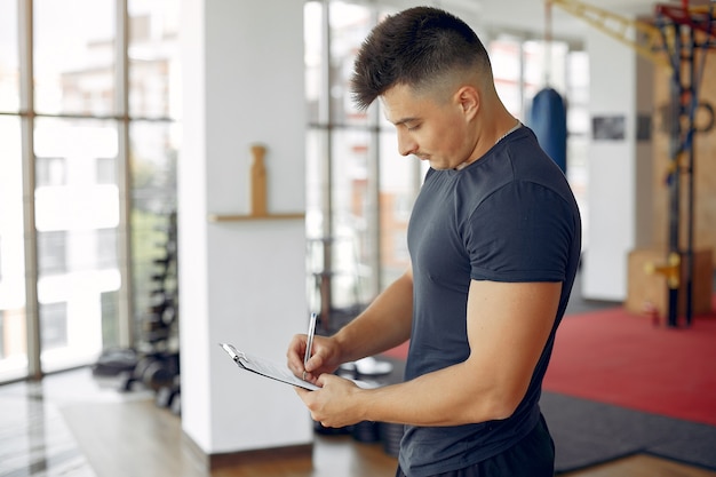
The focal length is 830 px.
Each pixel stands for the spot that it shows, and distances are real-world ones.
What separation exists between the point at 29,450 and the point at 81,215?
101 inches

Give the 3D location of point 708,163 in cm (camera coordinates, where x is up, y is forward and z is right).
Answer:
(101, 1105, 469)

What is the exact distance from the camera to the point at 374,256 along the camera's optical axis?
9062 millimetres

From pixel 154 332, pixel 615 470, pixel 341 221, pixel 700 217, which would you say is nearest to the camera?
pixel 615 470

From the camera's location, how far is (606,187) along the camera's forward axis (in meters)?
9.09

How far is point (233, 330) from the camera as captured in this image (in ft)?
13.8

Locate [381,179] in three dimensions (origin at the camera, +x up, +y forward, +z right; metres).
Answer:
(0.65, 9.06, 0.26)

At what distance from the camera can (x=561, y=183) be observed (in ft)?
4.51

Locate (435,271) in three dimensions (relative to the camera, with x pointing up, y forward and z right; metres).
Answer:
(-0.06, 1.47, 0.14)

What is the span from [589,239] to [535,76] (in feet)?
9.61

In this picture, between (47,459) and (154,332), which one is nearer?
(47,459)

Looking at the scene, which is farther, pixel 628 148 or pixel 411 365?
pixel 628 148

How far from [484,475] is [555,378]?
15.2 feet

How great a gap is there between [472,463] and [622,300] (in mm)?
8076

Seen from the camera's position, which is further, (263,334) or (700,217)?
(700,217)

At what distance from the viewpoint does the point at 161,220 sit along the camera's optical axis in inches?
284

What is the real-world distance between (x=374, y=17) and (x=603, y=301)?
4.01m

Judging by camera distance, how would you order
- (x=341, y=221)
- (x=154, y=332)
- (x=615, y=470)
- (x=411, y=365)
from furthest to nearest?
1. (x=341, y=221)
2. (x=154, y=332)
3. (x=615, y=470)
4. (x=411, y=365)

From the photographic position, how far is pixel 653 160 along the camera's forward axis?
9.57 metres

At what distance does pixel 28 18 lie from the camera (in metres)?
6.21

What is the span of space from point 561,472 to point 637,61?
6.01 m

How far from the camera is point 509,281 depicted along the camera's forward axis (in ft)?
4.22

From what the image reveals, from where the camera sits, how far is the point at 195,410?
4.41 meters
